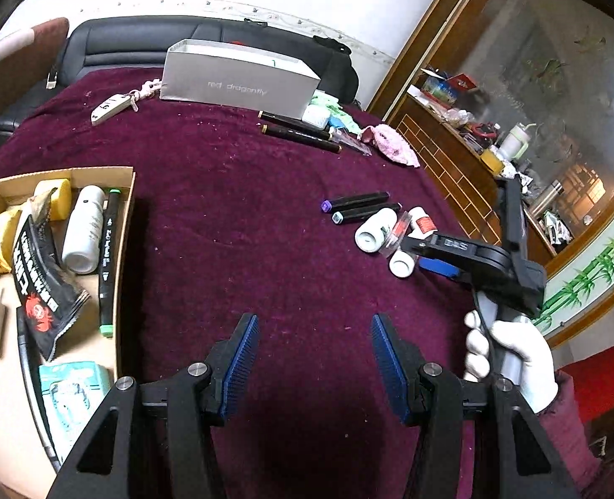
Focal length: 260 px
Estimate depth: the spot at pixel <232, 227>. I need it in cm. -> ~25.3 cm.
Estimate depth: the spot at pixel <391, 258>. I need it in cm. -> ~31.8 cm.
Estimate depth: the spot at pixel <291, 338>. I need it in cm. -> ~20.4 cm.
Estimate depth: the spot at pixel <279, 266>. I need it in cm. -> ~24.7 cm.
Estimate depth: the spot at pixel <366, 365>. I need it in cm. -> ~21.3 cm.
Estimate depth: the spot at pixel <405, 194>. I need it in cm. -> ~45.6 cm.
